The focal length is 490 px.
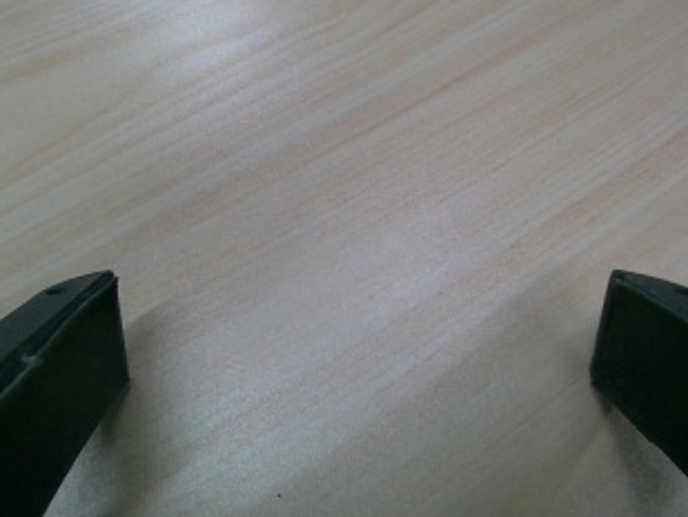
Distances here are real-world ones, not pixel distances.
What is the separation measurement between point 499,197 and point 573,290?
0.028 m

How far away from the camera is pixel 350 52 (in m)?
0.139

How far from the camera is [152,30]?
14.0 cm

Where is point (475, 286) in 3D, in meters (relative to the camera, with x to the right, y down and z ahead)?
(0.029, 0.006, 0.111)

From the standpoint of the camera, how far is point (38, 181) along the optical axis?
11.5 centimetres

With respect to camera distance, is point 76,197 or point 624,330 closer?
point 624,330

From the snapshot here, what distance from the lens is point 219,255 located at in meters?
0.108

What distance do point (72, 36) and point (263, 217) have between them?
8.7cm

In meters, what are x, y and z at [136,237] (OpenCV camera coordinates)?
(-0.048, -0.005, 0.109)

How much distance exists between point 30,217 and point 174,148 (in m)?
0.038

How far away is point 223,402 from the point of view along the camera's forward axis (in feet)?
0.314

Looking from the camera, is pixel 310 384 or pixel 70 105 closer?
pixel 310 384

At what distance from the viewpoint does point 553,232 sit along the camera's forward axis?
11.9cm

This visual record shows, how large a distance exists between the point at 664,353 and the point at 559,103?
83 millimetres

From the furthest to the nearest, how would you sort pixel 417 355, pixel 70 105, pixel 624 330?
pixel 70 105 → pixel 417 355 → pixel 624 330

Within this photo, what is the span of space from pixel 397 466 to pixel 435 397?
0.051ft

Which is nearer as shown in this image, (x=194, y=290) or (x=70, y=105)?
(x=194, y=290)

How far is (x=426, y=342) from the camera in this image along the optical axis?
10.5cm

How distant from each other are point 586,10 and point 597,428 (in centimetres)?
12.5

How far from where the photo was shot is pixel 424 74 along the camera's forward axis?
13.7 cm

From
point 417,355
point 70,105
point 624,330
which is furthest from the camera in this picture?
point 70,105

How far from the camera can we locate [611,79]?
141mm

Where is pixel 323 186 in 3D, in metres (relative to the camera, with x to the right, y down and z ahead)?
(-0.005, -0.018, 0.118)
